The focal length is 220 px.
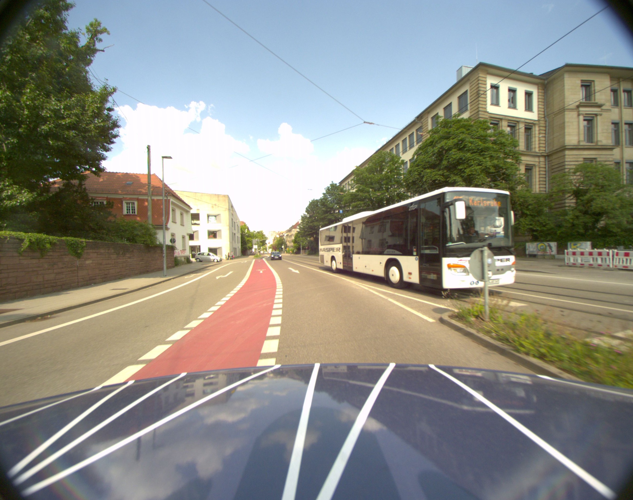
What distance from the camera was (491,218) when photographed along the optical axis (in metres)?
6.34

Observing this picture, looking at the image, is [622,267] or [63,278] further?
[622,267]

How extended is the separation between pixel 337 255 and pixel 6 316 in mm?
12579

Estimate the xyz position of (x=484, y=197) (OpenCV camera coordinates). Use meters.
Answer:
(4.60, -1.52, 6.12)

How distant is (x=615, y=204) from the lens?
1561 cm

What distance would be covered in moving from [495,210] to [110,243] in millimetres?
20289

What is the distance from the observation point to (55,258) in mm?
9916

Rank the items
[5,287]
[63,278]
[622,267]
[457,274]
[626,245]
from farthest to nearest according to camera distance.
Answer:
[626,245] → [622,267] → [63,278] → [5,287] → [457,274]

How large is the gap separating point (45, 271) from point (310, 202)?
5573 cm

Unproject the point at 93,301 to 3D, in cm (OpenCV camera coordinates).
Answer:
(-876, 192, 867)

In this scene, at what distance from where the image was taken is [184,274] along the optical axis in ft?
59.2

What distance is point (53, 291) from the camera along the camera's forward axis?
9.76m

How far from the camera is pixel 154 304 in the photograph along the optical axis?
26.9ft

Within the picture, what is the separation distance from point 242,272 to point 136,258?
7519 millimetres

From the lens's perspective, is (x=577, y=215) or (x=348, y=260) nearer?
(x=348, y=260)

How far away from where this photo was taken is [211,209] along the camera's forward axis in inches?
1809

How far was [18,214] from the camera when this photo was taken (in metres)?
10.3

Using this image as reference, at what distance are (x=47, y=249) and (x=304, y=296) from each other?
11068 millimetres

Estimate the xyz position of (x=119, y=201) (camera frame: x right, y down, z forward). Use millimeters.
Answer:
(-20577, -5260, 23095)

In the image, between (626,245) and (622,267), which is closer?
(622,267)

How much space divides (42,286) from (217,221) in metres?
39.4

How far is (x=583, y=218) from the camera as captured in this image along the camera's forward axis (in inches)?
670

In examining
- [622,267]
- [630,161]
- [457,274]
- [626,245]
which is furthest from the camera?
[630,161]
